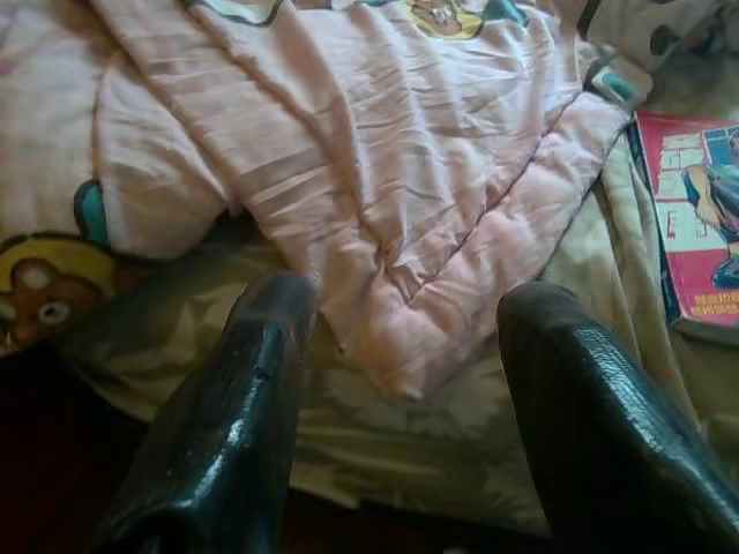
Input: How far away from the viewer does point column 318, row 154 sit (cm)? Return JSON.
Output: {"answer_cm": 27.5}
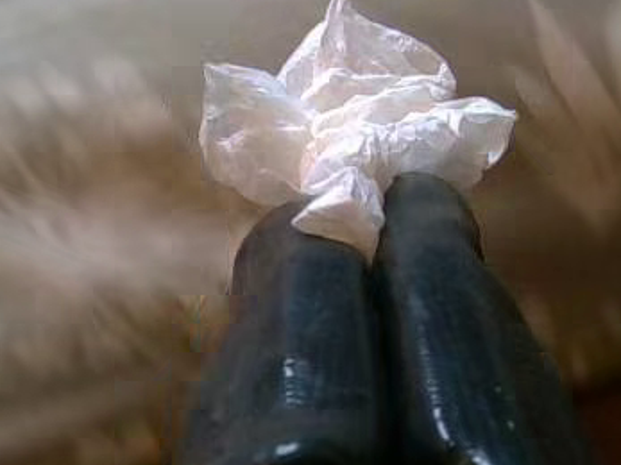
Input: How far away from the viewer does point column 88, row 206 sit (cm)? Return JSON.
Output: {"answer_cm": 18.2}
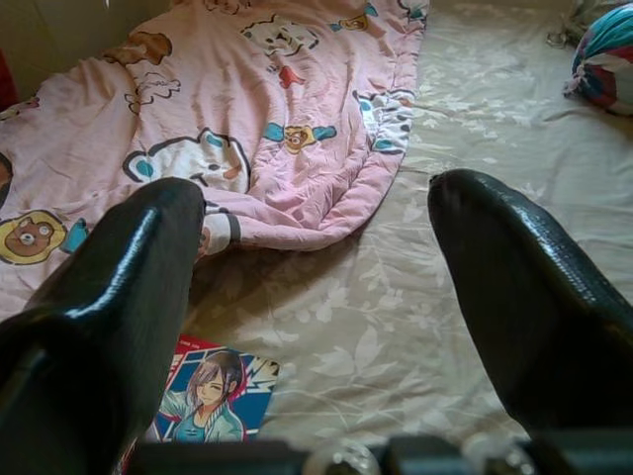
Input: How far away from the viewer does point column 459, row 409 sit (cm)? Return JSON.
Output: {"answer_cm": 38.3}
